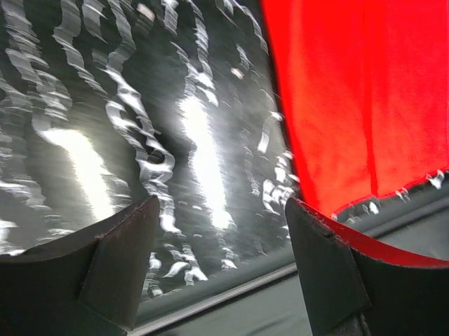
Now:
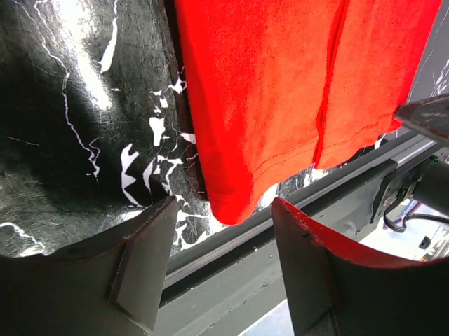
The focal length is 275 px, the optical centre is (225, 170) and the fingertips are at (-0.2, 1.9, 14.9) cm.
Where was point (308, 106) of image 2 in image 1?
[359, 159]
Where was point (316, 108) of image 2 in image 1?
[366, 160]
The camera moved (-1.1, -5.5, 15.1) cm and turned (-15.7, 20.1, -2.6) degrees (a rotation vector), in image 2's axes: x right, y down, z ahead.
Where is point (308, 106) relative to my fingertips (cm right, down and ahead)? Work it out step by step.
In image 1: (359, 159)
Lens distortion: small
Without the rotation = (359, 159) rotated by (15.7, -20.1, 2.6) degrees = (258, 89)
Disparity in x = 258 - 308 = -50 px
Pixels from centre = 258 - 225 = 33 px
Depth = (focal length × move right - pixels from centre × move ahead) / disparity = (275 × (-1.1) - 33 × 15.1) / (-50) = (-302.5 - 498.3) / (-50) = -800.8 / (-50) = 16.0 cm
Right of the camera = (x - centre x) × depth / focal length = (308 - 225) × 16.0 / 275 = 4.8 cm
Down from the camera = (y - centre y) × depth / focal length = (106 - 170) × 16.0 / 275 = -3.7 cm
Offset = (right, down, depth) - fingertips = (4.8, -3.7, 16.0) - (-0.2, 1.9, 14.9) = (5.0, -5.6, 1.1) cm
Is that point where the fingertips would close? no
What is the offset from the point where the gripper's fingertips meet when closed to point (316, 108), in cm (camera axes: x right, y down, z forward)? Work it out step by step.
In image 1: (366, 160)
Lens distortion: small
Without the rotation = (366, 160) rotated by (15.7, -20.1, 2.6) degrees = (264, 90)
Disparity in x = 264 - 316 = -52 px
Pixels from centre = 264 - 225 = 39 px
Depth = (focal length × move right - pixels from centre × move ahead) / disparity = (275 × (-1.1) - 39 × 15.1) / (-52) = (-302.5 - 588.9) / (-52) = -891.4 / (-52) = 17.1 cm
Right of the camera = (x - centre x) × depth / focal length = (316 - 225) × 17.1 / 275 = 5.7 cm
Down from the camera = (y - centre y) × depth / focal length = (108 - 170) × 17.1 / 275 = -3.9 cm
Offset = (right, down, depth) - fingertips = (5.7, -3.9, 17.1) - (-0.2, 1.9, 14.9) = (5.9, -5.8, 2.2) cm
Is that point where the fingertips would close? no
